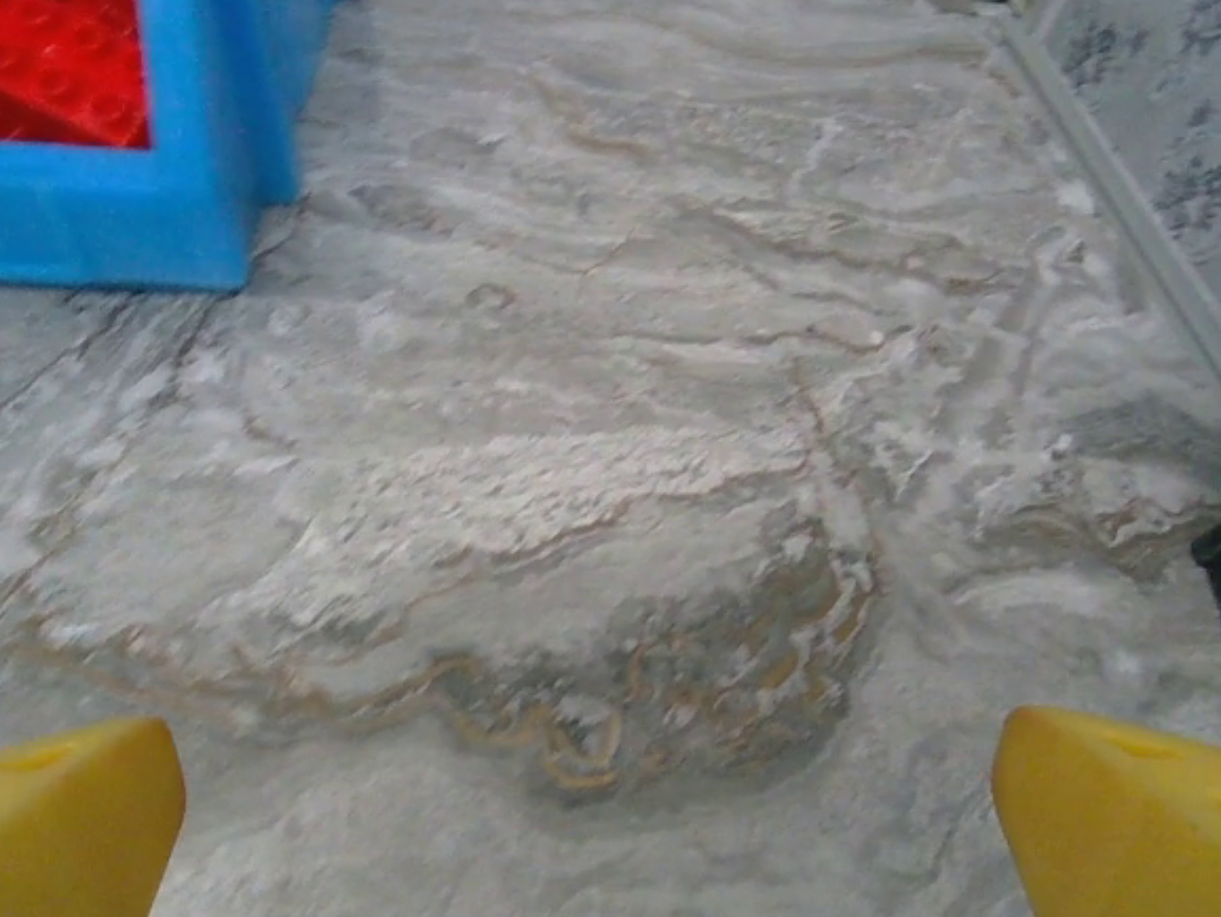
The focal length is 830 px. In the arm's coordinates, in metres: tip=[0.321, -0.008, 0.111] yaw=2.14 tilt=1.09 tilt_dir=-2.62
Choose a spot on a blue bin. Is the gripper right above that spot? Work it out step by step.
Blue bin: at (233, 7)
Where the gripper would land: (556, 892)
Error right in the picture ≈ -0.090 m
Error up in the picture ≈ 0.194 m
Picture right, in the arm's axes = (cos(yaw), sin(yaw)) = (cos(2.14), sin(2.14)) = (-0.539, 0.842)
Picture up, in the arm's axes = (-sin(yaw), cos(yaw)) = (-0.842, -0.539)
Move = error right × picture right + error up × picture up = -0.090 × (-0.539, 0.842) + 0.194 × (-0.842, -0.539) = (-0.115, -0.180) m
Target = tip + move = (0.321, -0.008) + (-0.115, -0.180) = (0.206, -0.188) m
Length of the move = √((-0.115)² + (-0.180)²) = 0.214 m
Lined up (within 0.02 m)? 0.214 ≥ 0.02, so no
